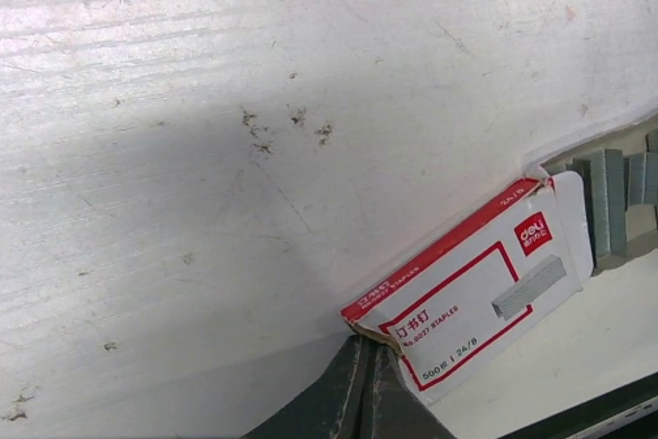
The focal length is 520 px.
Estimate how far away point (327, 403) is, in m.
0.09
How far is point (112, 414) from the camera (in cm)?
13.1
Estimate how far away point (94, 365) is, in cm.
12.6
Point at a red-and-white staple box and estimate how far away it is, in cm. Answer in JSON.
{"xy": [474, 307], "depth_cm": 14.8}
